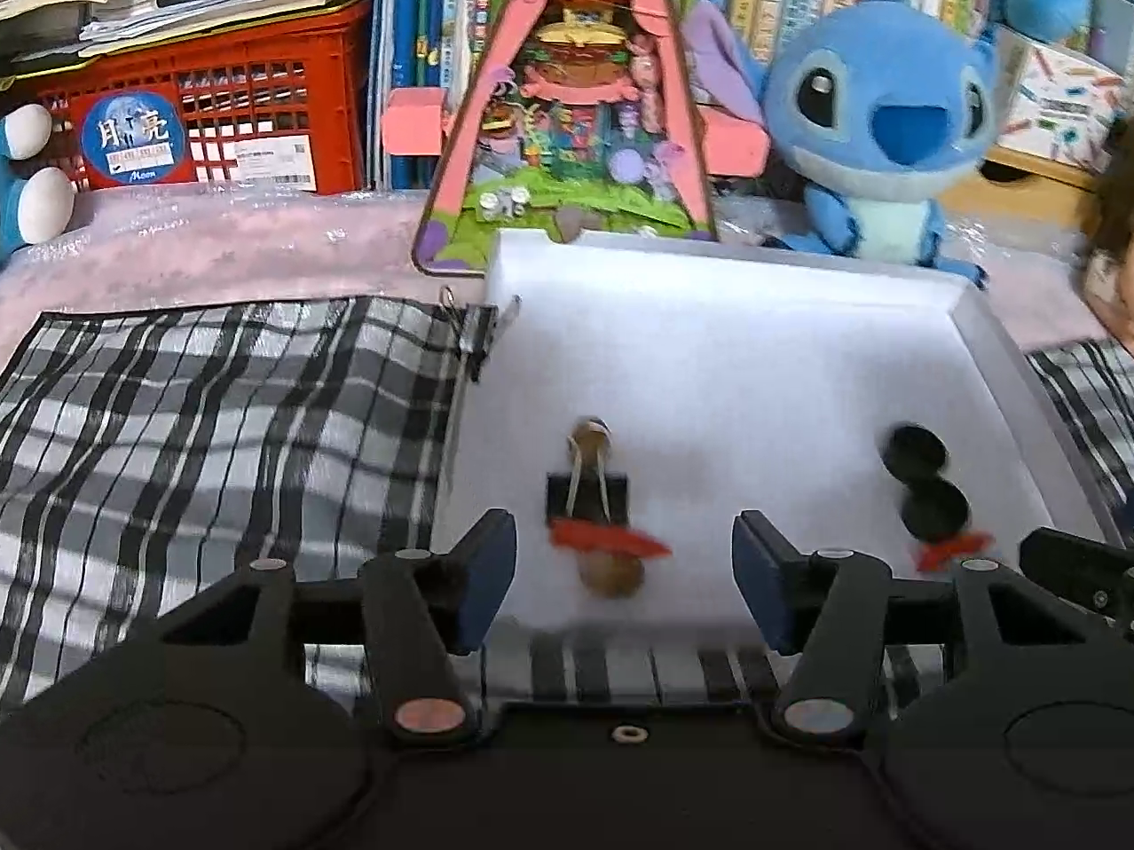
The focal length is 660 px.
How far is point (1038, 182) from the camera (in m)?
0.474
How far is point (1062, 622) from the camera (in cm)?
7.0
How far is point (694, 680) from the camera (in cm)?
21.7
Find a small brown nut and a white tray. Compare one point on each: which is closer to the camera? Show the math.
Small brown nut: at (610, 575), depth ≈ 23.9 cm
White tray: at (748, 379), depth ≈ 33.1 cm
Compare the depths: 23.9 < 33.1
Closer: small brown nut
